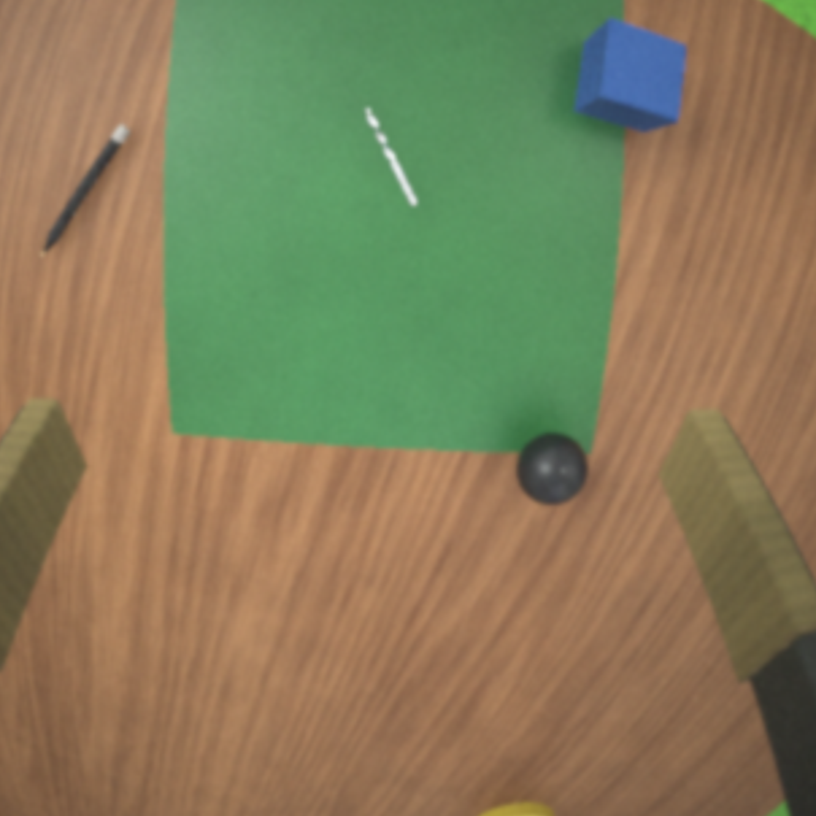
<question>Distance from the end of the fingers to the cube, please.</question>
<answer>9.7 inches</answer>
<question>How far from the tips of my gripper is the ball?</question>
<answer>9.0 inches</answer>
<question>What is the fingertip distance to the drill bit?</question>
<answer>9.2 inches</answer>
<question>What lateral correction lines the TCP up with the pen?</question>
<answer>left by 6.8 inches</answer>
<question>Sideways distance, fingertips to the point at (301, 71)?</question>
<answer>left by 1.7 inches</answer>
<question>tcp to the pen along the approach axis, how far</question>
<answer>9.2 inches</answer>
<question>Tell me if the point at (82, 433) is further right than the fingers. True or false?</question>
<answer>false</answer>
